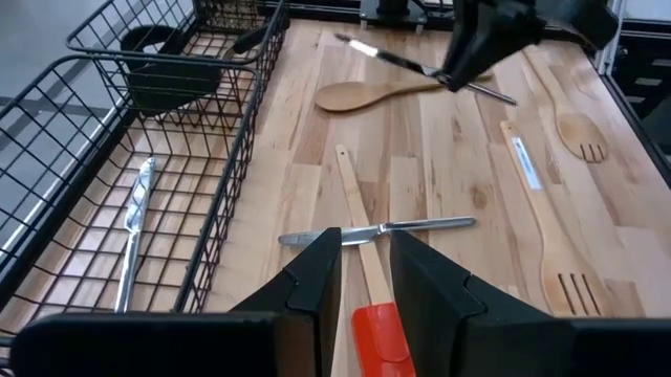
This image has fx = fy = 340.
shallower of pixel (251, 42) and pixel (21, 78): pixel (251, 42)
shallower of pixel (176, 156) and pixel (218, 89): pixel (176, 156)
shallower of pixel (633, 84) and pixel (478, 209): pixel (478, 209)
